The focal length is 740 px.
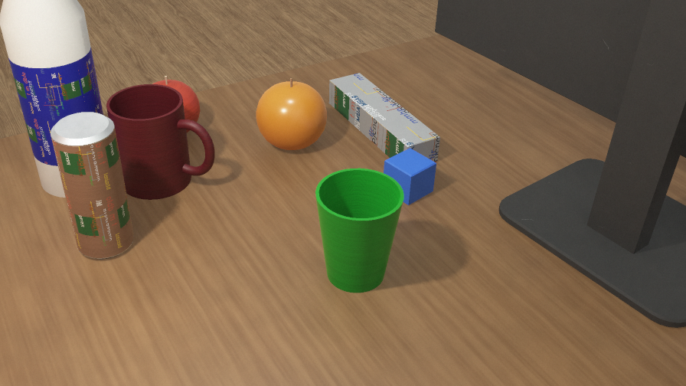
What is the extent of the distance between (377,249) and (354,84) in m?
0.34

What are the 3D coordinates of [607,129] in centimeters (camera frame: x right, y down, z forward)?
(32.9, -7.9, 92.5)

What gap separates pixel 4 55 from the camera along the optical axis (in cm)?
241.0

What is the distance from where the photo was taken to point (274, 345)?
2.044 feet

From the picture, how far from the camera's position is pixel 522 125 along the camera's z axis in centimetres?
92.6

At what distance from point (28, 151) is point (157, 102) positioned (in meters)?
0.18

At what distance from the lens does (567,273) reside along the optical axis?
708 millimetres

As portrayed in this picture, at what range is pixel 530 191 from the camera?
2.611ft

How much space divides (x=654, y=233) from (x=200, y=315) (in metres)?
0.45

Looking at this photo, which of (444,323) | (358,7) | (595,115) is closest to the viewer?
(444,323)

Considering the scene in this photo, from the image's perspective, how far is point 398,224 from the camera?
75.9 centimetres

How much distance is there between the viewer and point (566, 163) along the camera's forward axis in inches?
33.88

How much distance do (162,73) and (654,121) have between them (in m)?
1.91

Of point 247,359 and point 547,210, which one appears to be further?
point 547,210

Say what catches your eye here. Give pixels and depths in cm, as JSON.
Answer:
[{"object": "mug", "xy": [155, 141], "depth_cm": 74.2}, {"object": "box", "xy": [381, 117], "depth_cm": 86.5}, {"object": "cube", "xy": [412, 174], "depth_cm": 76.5}, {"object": "cup", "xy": [357, 238], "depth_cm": 62.8}]

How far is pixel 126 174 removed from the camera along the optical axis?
770 millimetres

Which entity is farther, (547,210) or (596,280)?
(547,210)

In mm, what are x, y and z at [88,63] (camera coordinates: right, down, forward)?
(-248, -125, 723)
